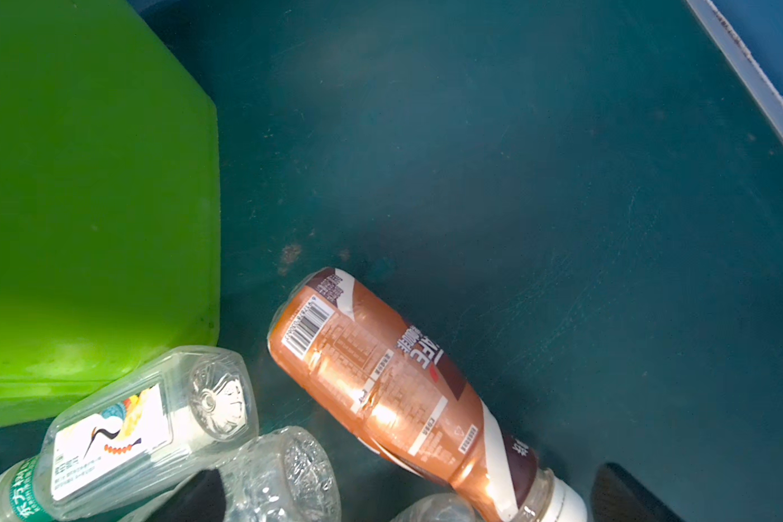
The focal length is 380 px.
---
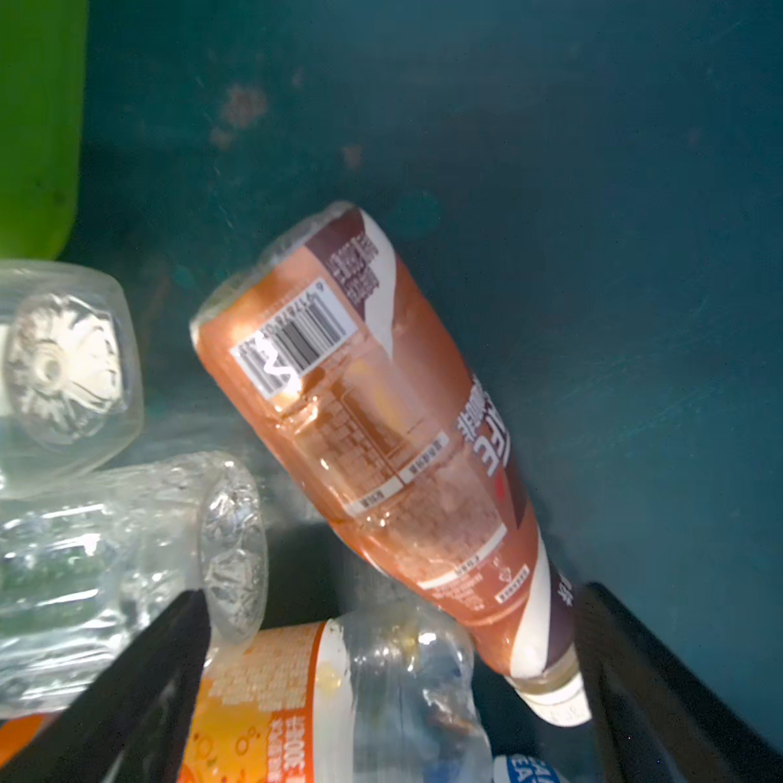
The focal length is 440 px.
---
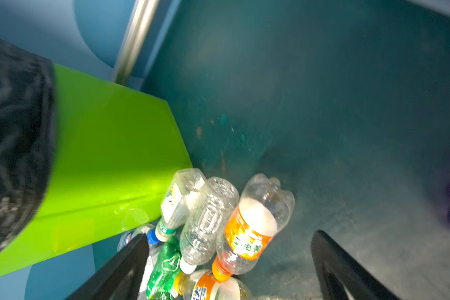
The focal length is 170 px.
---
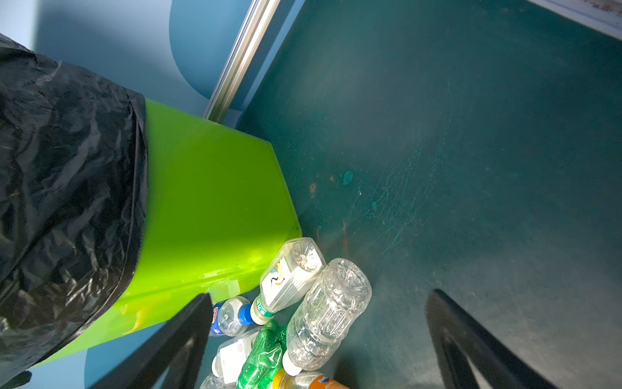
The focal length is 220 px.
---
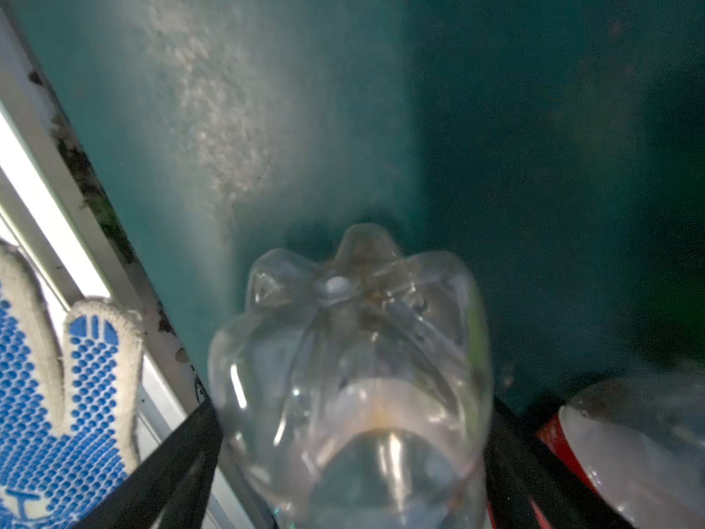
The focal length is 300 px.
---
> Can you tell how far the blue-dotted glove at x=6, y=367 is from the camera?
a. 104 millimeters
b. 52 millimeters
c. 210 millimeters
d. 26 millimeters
a
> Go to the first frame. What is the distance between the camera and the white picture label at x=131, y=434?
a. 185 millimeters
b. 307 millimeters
a
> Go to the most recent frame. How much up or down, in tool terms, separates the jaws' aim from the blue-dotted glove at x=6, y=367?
4 millimeters up.
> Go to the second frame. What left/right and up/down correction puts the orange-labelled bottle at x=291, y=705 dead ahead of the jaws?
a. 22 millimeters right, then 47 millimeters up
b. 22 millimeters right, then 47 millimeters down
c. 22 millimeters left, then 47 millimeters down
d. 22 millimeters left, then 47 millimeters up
c
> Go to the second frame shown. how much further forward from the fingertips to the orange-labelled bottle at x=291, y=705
7 millimeters.
